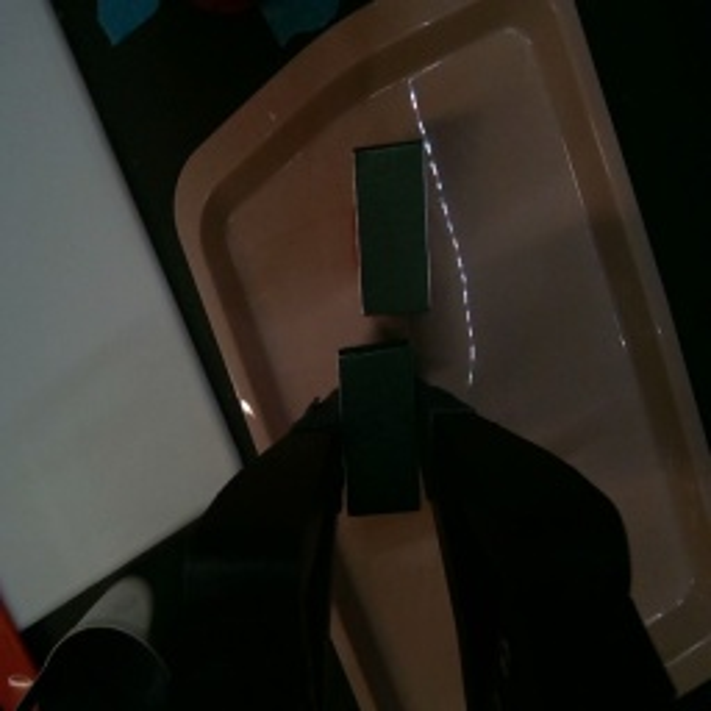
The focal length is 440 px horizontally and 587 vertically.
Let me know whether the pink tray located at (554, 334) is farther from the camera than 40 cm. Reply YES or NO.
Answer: NO
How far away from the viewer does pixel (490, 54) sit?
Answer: It's about 15.4 cm away.
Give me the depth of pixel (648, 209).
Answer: I'd say 15.6 cm.
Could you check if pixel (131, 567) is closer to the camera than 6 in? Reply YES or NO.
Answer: NO
